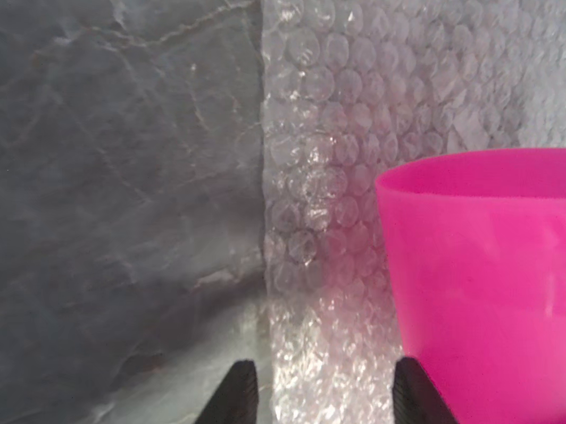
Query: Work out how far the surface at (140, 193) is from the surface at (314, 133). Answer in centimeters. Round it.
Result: Approximately 5 cm
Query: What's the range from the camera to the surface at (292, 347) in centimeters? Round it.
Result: Approximately 13 cm
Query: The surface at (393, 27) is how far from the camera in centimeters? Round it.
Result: Approximately 12 cm
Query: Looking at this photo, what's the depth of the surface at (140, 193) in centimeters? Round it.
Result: Approximately 10 cm
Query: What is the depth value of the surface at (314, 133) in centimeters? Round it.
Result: Approximately 11 cm
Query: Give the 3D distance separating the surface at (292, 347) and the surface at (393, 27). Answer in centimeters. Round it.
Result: Approximately 11 cm
